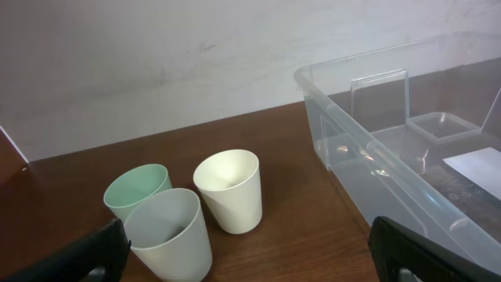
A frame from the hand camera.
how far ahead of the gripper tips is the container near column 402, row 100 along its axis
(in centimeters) 32.8
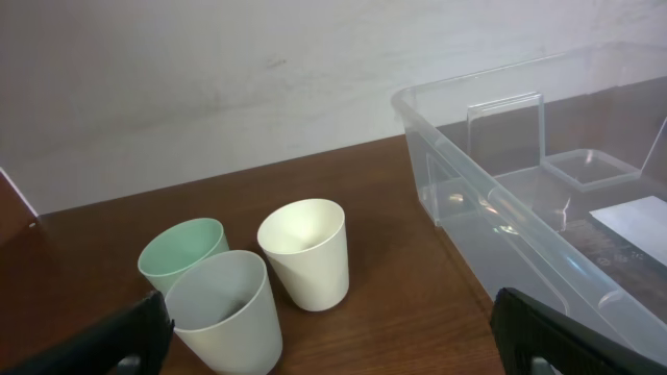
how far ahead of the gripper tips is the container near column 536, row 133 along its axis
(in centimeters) 32.8
